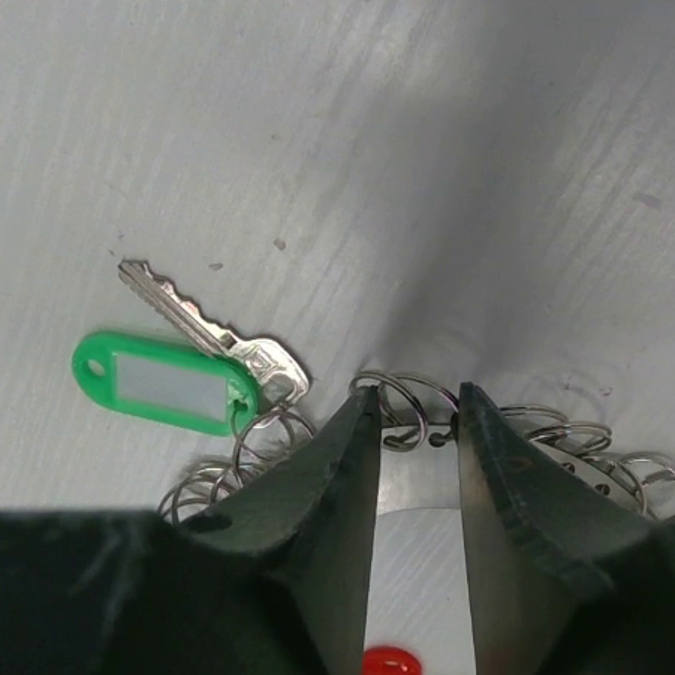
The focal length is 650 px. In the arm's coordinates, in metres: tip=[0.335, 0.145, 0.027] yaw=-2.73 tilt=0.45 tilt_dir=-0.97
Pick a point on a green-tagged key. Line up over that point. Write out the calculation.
Green-tagged key: at (150, 379)
Going straight down, the gripper lands at: (421, 375)
Error right in the image ≈ -0.070 m
Error up in the image ≈ -0.003 m
Image right, in the arm's axes = (cos(yaw), sin(yaw)) = (cos(-2.73), sin(-2.73)) = (-0.916, -0.400)
Image up, in the arm's axes = (-sin(yaw), cos(yaw)) = (0.400, -0.916)
Move = error right · image right + error up · image up = -0.070 · (-0.916, -0.400) + (-0.003) · (0.400, -0.916) = (0.063, 0.031) m
Goal = tip + move = (0.335, 0.145) + (0.063, 0.031) = (0.398, 0.176) m
Distance to move = √(0.063² + 0.031²) = 0.070 m
Lined up before the move (within 0.02 m)? 0.070 ≥ 0.02, so no
